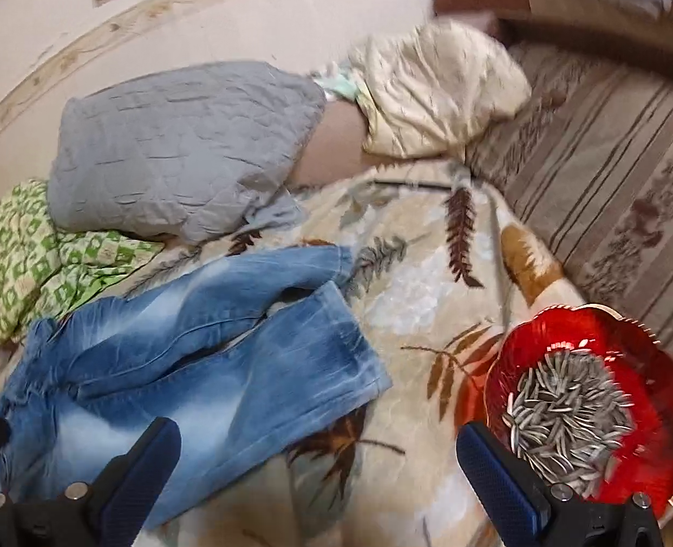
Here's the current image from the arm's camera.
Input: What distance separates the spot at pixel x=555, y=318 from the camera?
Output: 247 mm
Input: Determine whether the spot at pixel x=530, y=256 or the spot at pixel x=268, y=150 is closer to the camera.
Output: the spot at pixel x=530, y=256
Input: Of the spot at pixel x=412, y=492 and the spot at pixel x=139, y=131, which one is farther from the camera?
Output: the spot at pixel x=139, y=131
